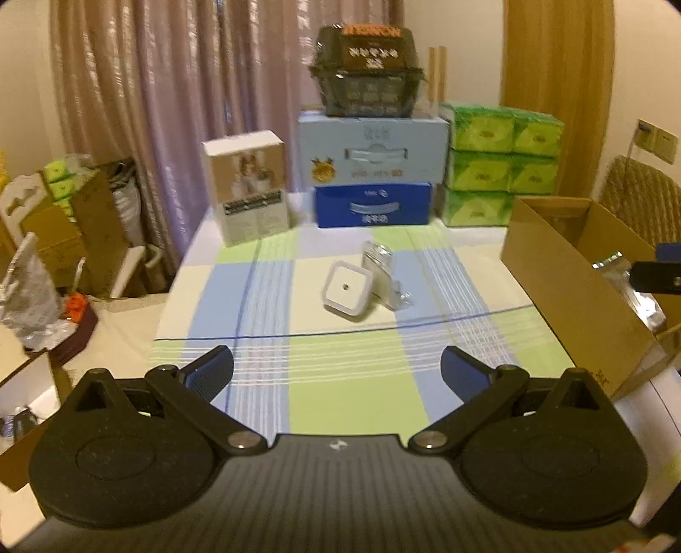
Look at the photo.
At what distance from the camera does point (258, 138) appear?
1. 520 mm
2. 851 mm
3. 1393 mm
Answer: 1. 520 mm
The white square plug near (347, 289) — depth?
1. 422 mm
2. 206 mm
3. 863 mm
Answer: 1. 422 mm
Point (315, 256) and point (130, 90): which one is nearer to the camera?
1. point (315, 256)
2. point (130, 90)
Answer: 1. point (315, 256)
Who's closer to the camera, point (369, 182) or point (373, 358)?
1. point (373, 358)
2. point (369, 182)
Answer: 1. point (373, 358)
